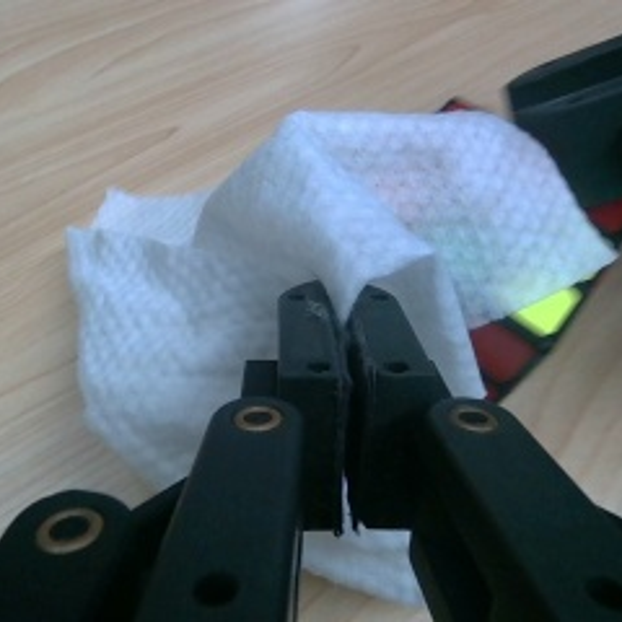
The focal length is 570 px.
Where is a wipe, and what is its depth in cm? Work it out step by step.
Location: (415, 203)
Opposite edges: (81, 342), (574, 201)
Size in pixels = sqrt((574 - 81)**2 + (342 - 201)**2) = 513 px
Actual size ~ 11.9 cm
Distance from the camera = focal length * actual size / size in pixels = 570 * 11.9 / 513 = 13.2 cm
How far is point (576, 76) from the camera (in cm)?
13.6
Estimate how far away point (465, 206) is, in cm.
11.9
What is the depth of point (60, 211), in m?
0.190
